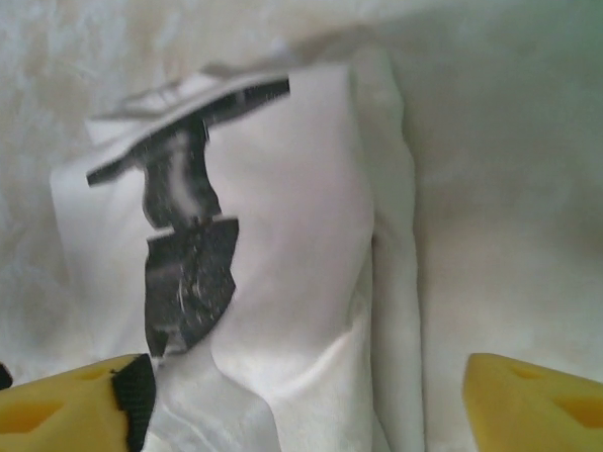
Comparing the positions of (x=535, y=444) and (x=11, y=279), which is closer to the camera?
(x=535, y=444)

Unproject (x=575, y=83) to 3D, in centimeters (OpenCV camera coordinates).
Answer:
(8.9, -4.7, 12.7)

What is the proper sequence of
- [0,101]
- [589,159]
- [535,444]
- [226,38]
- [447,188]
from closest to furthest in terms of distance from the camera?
1. [535,444]
2. [589,159]
3. [447,188]
4. [226,38]
5. [0,101]

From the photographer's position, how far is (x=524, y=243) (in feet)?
0.431

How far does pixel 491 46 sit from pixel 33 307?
0.323 metres

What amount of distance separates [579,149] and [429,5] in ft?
0.259

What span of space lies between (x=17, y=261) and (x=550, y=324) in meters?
0.345

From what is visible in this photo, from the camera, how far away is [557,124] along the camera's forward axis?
129 mm

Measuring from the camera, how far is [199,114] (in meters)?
0.157

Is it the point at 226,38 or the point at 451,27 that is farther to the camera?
the point at 226,38

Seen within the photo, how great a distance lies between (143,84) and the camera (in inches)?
9.51

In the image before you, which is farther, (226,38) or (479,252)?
(226,38)

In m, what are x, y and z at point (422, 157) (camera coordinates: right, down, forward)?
(0.046, -0.026, 0.151)

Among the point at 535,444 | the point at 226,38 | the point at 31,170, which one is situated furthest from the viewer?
the point at 31,170

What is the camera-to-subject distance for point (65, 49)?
0.293 meters

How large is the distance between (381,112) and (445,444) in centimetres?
12.6

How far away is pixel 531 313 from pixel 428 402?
4.8cm

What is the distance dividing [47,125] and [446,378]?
1.036ft

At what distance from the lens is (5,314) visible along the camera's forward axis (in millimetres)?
305

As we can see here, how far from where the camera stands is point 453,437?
137mm

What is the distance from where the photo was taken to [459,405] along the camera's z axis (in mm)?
137

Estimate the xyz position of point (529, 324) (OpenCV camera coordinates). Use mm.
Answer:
(75, 32, 129)

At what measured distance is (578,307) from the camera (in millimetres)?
122
